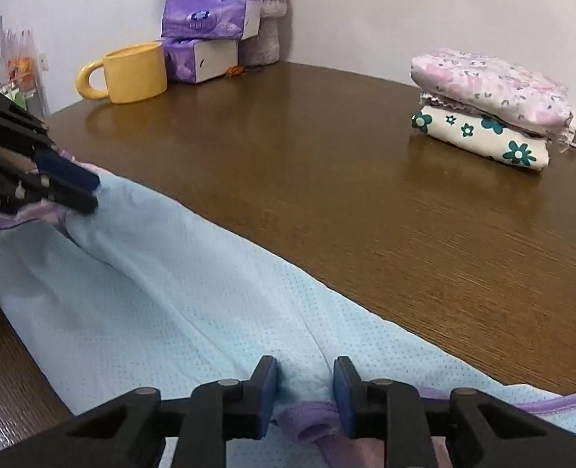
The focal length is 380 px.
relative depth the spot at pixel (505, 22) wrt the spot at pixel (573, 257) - 21.6 centimetres
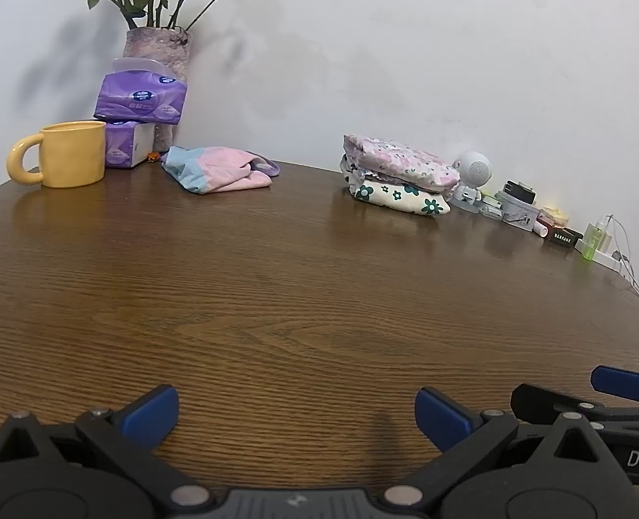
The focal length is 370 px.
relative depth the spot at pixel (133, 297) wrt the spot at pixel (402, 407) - 3.3 centimetres
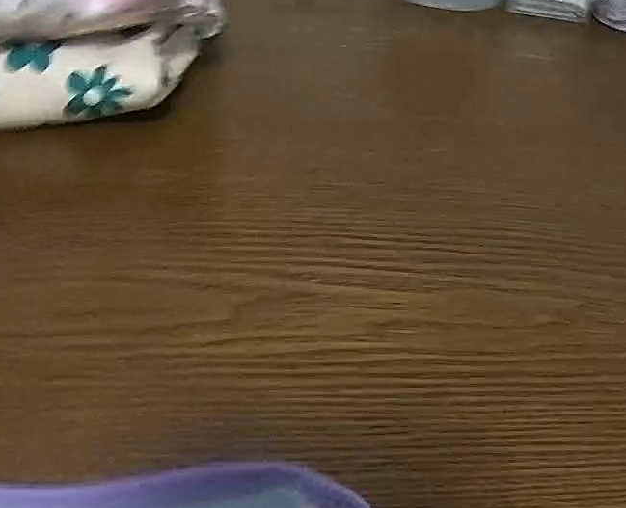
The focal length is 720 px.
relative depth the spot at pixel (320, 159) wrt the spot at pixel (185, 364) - 8.7 centimetres
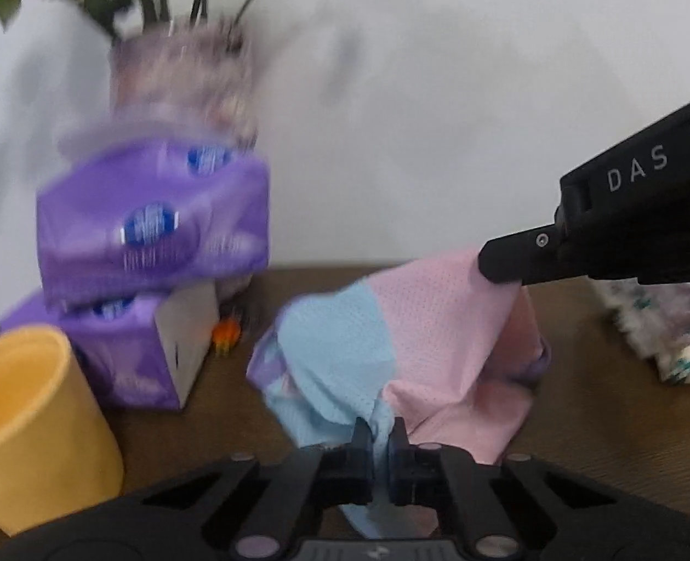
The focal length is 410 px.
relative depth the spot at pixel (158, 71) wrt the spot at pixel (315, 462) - 17.1 centimetres
